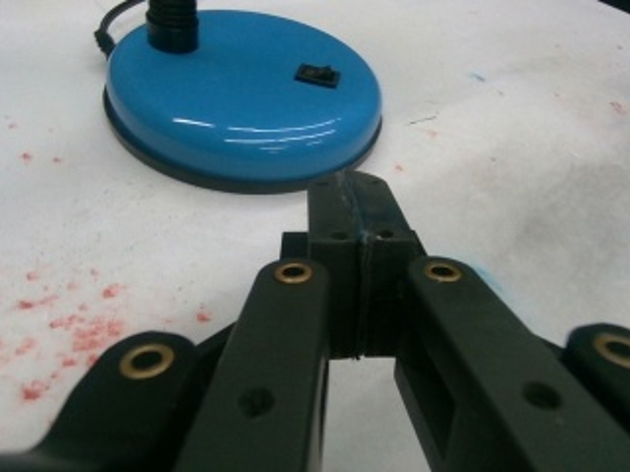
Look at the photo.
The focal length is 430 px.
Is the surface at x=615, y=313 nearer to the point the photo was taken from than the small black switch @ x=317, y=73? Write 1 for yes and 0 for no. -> 1
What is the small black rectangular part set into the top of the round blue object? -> It is a rocker switch.
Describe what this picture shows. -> A black robot gripper reaches over a white surface with reddish marks, with a round blue lamp-like base standing beyond it.
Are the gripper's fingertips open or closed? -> Closed, tips together
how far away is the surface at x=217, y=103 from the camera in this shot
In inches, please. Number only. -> 7.3
